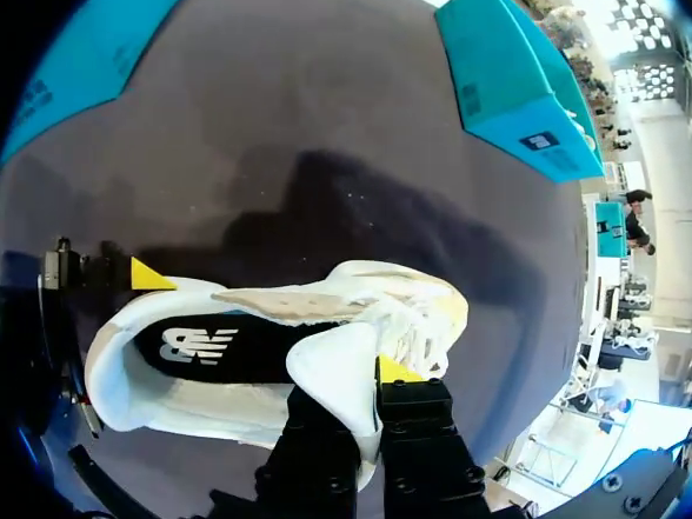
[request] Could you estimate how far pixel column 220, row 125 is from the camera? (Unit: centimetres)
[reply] 17.1 cm or so.
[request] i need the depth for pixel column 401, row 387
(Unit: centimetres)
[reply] That's 8.2 cm.
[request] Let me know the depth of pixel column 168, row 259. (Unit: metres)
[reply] Looks like 0.161 m.
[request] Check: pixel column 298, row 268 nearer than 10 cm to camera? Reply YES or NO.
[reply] NO.
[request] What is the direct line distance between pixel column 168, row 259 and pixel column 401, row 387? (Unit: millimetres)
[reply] About 187 mm.
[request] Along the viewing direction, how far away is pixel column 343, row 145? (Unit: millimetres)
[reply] Looks like 213 mm.
